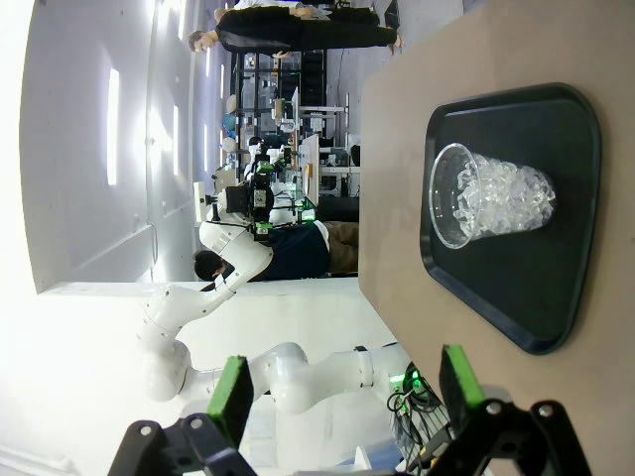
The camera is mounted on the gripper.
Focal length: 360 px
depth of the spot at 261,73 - 225.1 inches.
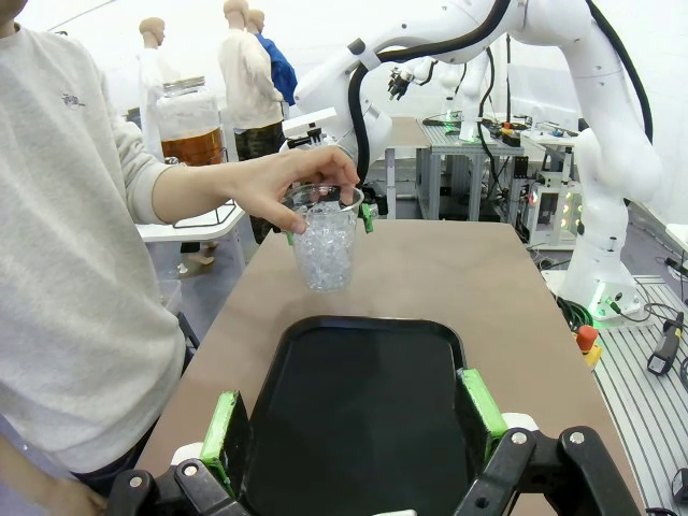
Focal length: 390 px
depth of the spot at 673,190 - 99.0 inches.
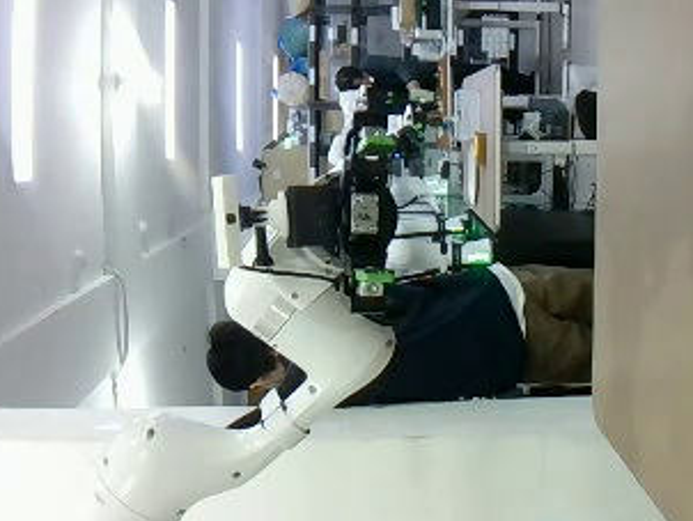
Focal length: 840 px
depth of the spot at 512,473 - 44.7 inches.
